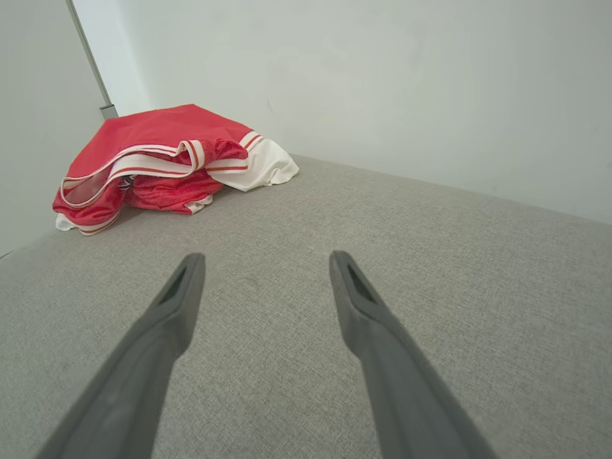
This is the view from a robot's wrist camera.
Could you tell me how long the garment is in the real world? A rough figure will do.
0.26 meters
